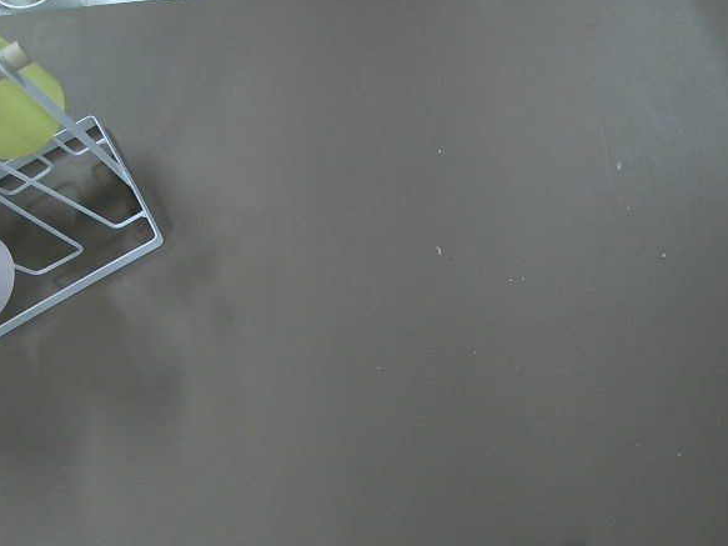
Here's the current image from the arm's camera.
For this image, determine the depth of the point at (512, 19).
20.5 inches

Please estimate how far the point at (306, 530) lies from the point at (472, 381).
6.4 inches

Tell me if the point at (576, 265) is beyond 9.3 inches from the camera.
Yes

